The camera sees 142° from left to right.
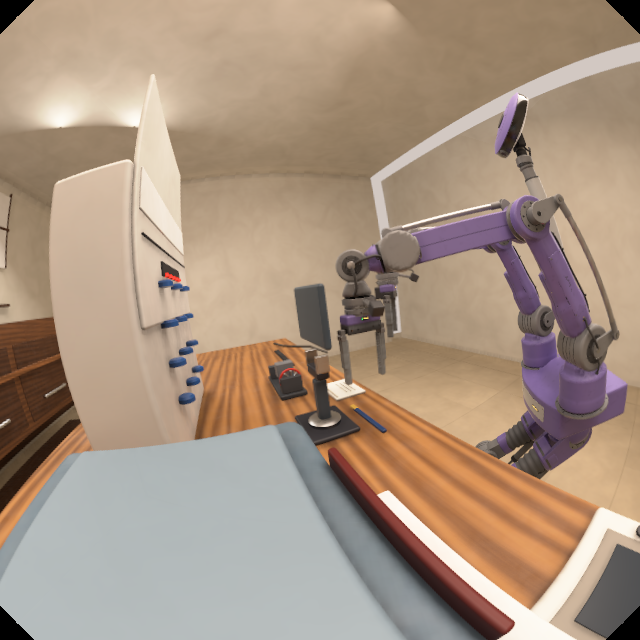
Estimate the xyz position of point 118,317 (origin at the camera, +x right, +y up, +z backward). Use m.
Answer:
(-0.321, 0.004, -0.325)

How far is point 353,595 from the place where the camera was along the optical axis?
0.201 ft

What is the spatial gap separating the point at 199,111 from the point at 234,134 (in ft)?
1.990

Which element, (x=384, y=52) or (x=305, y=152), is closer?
(x=384, y=52)

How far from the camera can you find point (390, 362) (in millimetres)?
3368

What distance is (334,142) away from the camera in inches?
110.55

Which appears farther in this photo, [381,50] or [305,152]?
[305,152]

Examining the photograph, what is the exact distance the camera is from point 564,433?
0.427m

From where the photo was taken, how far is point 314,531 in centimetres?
10.2

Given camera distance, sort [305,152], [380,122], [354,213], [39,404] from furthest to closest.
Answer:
[354,213] > [305,152] > [380,122] > [39,404]

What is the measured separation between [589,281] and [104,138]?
497.3cm

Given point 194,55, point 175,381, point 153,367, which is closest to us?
point 153,367

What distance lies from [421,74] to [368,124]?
1.013 meters

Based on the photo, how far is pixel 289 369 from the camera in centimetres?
79.4

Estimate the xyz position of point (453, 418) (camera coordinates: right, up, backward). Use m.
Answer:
(1.044, -0.771, -1.736)

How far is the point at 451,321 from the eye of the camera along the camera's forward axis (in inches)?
136.26

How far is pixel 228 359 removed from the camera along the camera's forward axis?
1.413m

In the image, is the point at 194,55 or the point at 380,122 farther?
the point at 380,122

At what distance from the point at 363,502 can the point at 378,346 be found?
0.454 meters

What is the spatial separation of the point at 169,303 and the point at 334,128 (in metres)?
2.976

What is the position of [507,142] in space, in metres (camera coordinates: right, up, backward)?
(0.543, 0.514, -0.481)

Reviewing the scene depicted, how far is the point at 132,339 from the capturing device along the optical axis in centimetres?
33.6

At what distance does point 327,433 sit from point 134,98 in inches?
107.40
